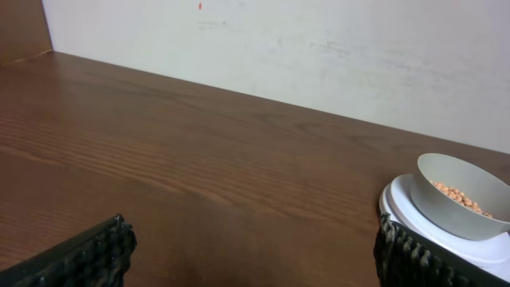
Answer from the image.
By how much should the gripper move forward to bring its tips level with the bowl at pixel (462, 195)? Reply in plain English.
The bowl at pixel (462, 195): 0.207 m.

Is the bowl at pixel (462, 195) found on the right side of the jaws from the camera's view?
Yes.

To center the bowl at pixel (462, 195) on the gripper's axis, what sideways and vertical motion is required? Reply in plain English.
Move 0.276 m to the right and 0.141 m down.

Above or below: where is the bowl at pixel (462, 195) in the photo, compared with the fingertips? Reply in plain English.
In the photo, the bowl at pixel (462, 195) is above the fingertips.

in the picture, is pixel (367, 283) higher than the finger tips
No.

